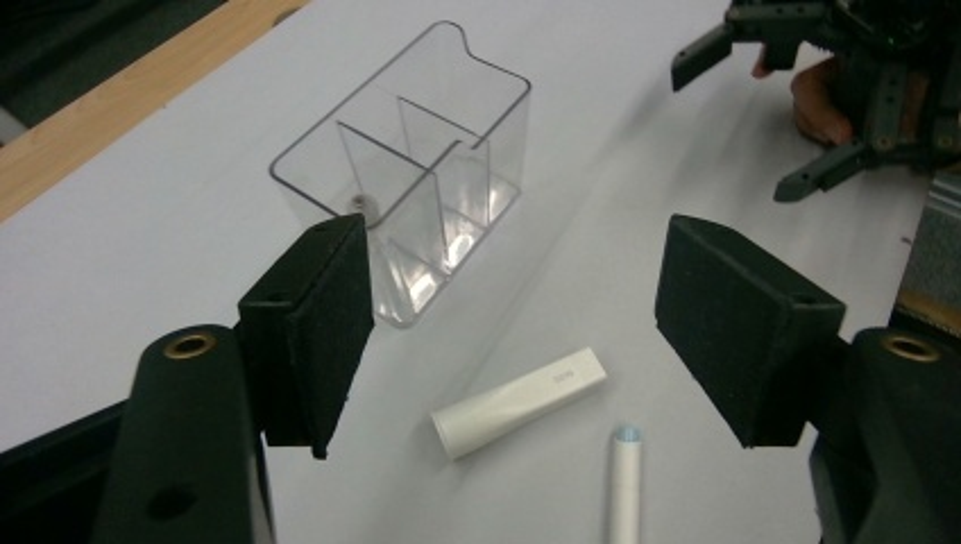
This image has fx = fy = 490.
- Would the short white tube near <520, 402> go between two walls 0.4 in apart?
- No
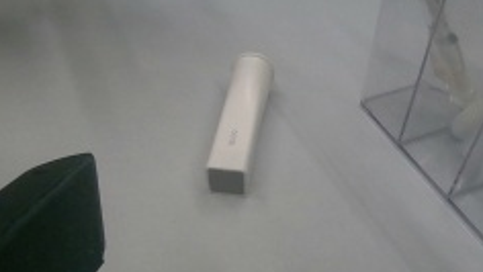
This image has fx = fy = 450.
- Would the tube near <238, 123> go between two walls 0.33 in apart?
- No
